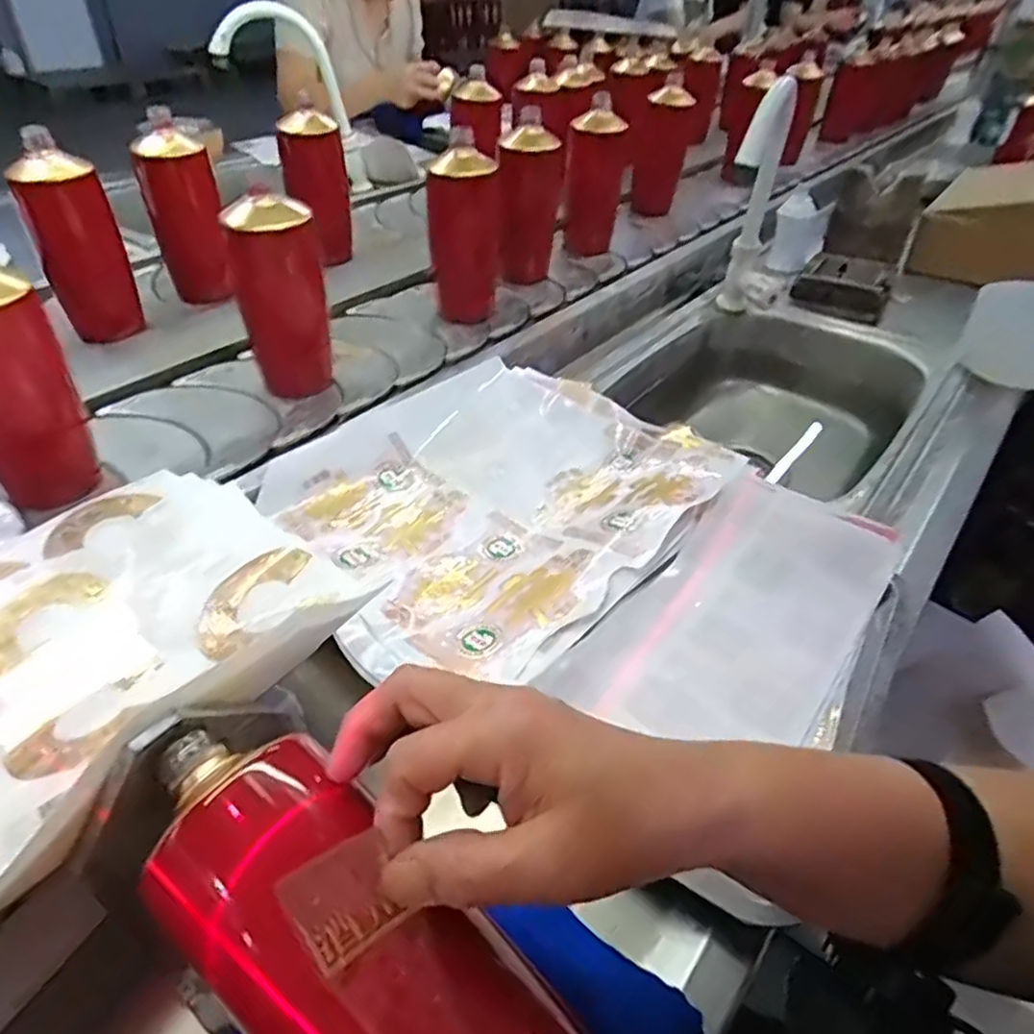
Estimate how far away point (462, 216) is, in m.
0.779
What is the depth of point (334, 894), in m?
0.225
